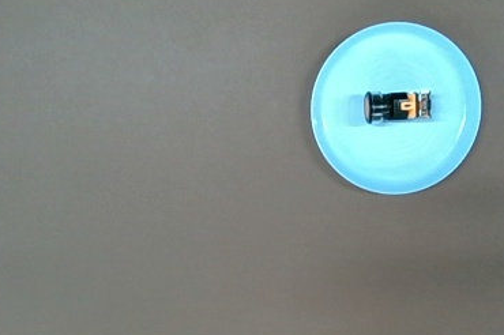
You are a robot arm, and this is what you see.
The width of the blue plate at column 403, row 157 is 185 millimeters.
